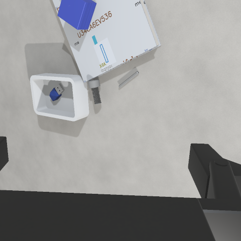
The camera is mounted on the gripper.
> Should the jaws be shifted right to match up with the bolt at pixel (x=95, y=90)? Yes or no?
No.
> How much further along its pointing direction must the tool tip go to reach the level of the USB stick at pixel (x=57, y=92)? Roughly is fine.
30 cm.
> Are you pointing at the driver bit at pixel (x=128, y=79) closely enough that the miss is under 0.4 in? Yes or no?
No.
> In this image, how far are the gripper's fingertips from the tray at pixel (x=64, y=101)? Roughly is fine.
32 cm.
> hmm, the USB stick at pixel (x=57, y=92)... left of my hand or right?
Left.
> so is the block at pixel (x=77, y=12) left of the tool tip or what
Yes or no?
Yes.
